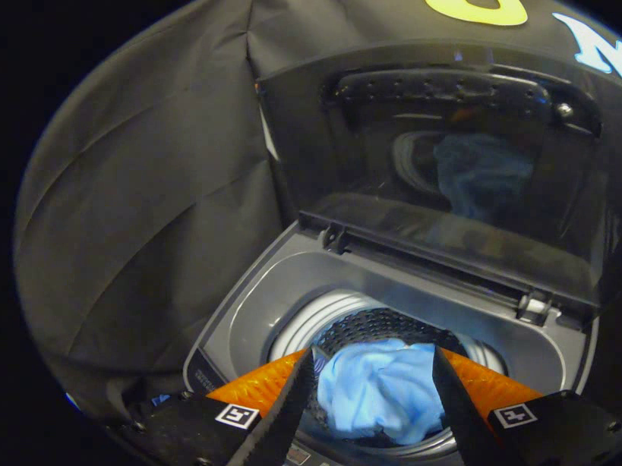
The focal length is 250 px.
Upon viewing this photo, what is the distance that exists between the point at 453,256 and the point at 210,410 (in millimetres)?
242

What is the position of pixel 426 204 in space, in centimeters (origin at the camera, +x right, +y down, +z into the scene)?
(10.4, -3.2, 20.9)

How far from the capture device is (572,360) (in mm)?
86

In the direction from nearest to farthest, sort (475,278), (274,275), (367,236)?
(475,278) → (367,236) → (274,275)

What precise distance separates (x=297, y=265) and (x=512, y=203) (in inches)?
10.53

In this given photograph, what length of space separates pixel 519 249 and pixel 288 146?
0.280 metres

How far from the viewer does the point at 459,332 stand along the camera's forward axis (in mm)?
209

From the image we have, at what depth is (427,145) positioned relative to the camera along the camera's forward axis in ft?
0.545

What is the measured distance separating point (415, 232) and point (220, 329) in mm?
270

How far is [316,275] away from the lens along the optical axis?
1.075 feet

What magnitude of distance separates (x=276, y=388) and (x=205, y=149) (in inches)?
25.23

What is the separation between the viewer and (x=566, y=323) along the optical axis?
0.113m

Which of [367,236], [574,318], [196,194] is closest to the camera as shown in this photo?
[574,318]

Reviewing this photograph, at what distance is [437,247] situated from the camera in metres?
0.228

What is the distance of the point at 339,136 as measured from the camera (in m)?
0.224

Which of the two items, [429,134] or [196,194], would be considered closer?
[429,134]

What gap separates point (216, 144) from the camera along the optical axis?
58.3 centimetres

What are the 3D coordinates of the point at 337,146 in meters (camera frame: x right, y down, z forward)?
(0.022, -0.100, 0.235)

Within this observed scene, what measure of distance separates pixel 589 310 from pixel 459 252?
14.9 cm

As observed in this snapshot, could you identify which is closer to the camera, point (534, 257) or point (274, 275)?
point (534, 257)

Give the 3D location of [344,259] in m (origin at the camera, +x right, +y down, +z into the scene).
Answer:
(0.040, 0.037, 0.301)

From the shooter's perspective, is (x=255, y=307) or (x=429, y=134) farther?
(x=255, y=307)

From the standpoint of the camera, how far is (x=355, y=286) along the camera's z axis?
300mm
